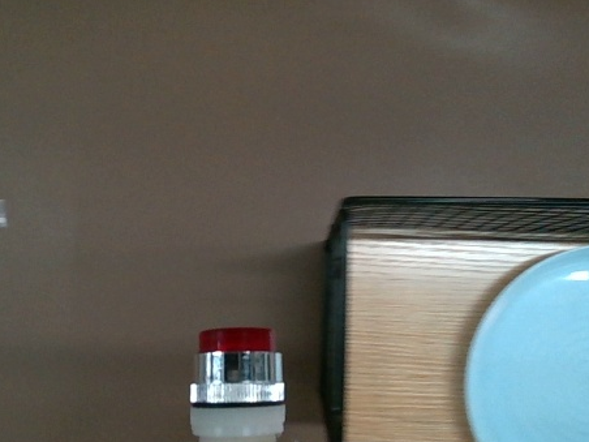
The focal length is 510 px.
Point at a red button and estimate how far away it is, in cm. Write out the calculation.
Position in the image: (223, 339)
Opposite edges: (199, 340), (274, 339)
Span in pixels = √((274 - 199)² + (340 - 339)²) = 75 px
Actual span ≈ 2.2 cm
Distance = focal length × actual span / span in pixels = 510 × 2.2 / 75 = 15.0 cm
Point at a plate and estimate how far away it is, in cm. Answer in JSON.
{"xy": [576, 363], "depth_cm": 34.2}
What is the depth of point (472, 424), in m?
0.342
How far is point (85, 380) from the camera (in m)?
0.527
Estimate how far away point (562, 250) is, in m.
0.342
